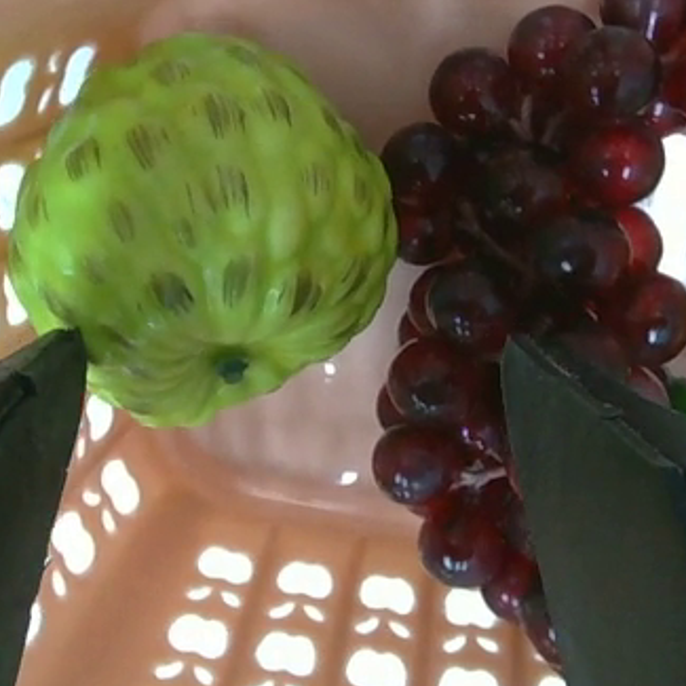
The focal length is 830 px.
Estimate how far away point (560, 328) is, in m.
0.155
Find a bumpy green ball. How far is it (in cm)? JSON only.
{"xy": [205, 224], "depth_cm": 13.3}
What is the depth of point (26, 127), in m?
0.162
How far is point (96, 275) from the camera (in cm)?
13.7
